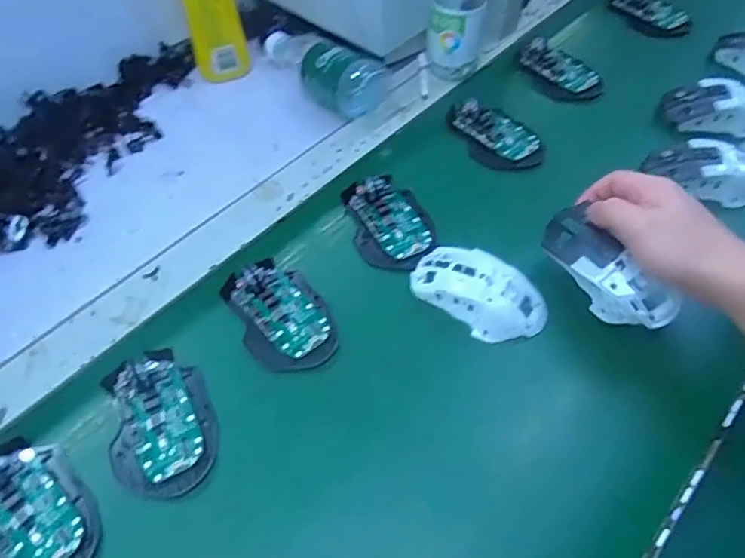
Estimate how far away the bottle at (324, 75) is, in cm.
65.0
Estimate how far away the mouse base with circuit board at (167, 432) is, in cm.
42.7
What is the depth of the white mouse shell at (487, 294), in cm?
48.1
